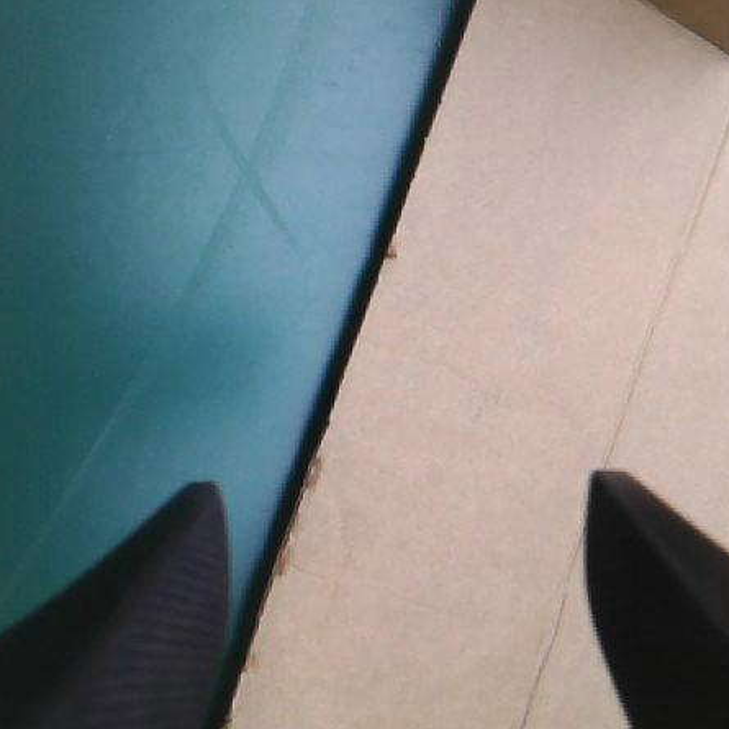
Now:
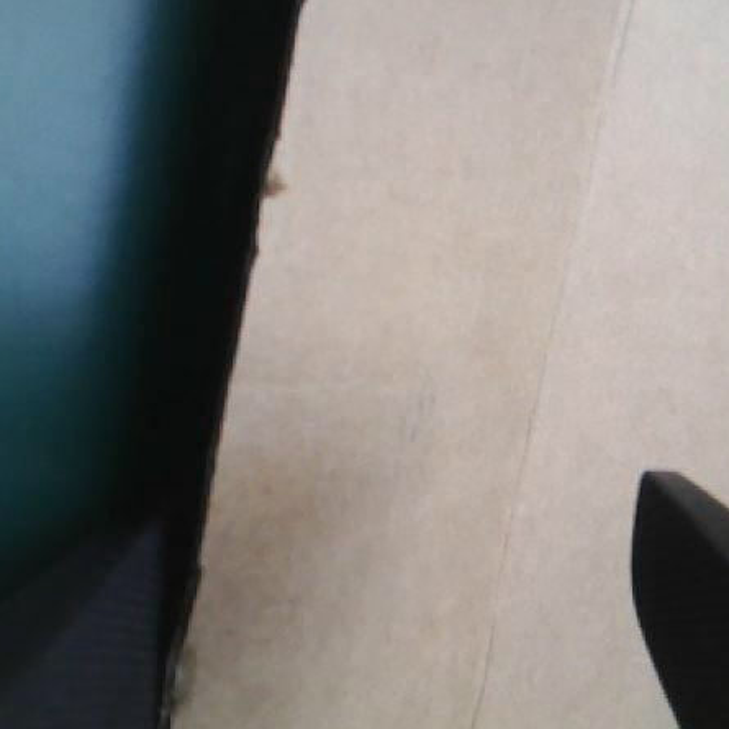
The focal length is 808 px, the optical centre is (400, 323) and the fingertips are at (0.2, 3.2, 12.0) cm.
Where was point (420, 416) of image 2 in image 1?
[485, 405]
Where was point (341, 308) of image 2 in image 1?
[429, 323]
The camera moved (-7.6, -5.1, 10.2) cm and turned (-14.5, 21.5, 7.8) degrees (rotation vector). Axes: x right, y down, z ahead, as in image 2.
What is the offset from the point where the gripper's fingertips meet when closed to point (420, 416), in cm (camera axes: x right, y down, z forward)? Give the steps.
Match in image 1: (485, 405)
Lens distortion: small
With the camera's turn undone = (485, 405) rotated by (14.5, -21.5, -7.8) degrees = (171, 206)
Shift in x = 171 - 420 = -249 px
Pixels from centre = 171 - 400 = -229 px
Depth = (focal length × move right - pixels from centre × move ahead) / shift = (808 × (-7.6) - (-229) × 10.2) / (-249) = (-6140.8 - (-2335.8)) / (-249) = -3805 / (-249) = 15.3 cm
Right of the camera = (x - centre x) × depth / focal length = (420 - 400) × 15.3 / 808 = 0.4 cm
Down from the camera = (y - centre y) × depth / focal length = (416 - 323) × 15.3 / 808 = 1.8 cm
From the fingertips = (right, down, depth) - fingertips = (0.4, 1.8, 15.3) - (0.2, 3.2, 12.0) = (0.2, -1.4, 3.3) cm
Between the fingers? no
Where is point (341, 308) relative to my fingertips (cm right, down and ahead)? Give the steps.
Match in image 1: (429, 323)
Lens distortion: small
With the camera's turn undone = (429, 323) rotated by (14.5, -21.5, -7.8) degrees = (94, 124)
Shift in x = 94 - 341 = -247 px
Pixels from centre = 94 - 400 = -306 px
Depth = (focal length × move right - pixels from centre × move ahead) / shift = (808 × (-7.6) - (-306) × 10.2) / (-247) = (-6140.8 - (-3121.2)) / (-247) = -3019.6 / (-247) = 12.2 cm
Right of the camera = (x - centre x) × depth / focal length = (341 - 400) × 12.2 / 808 = -0.9 cm
Down from the camera = (y - centre y) × depth / focal length = (308 - 323) × 12.2 / 808 = -0.2 cm
From the fingertips = (right, down, depth) - fingertips = (-0.9, -0.2, 12.2) - (0.2, 3.2, 12.0) = (-1.1, -3.4, 0.2) cm
Between the fingers? no
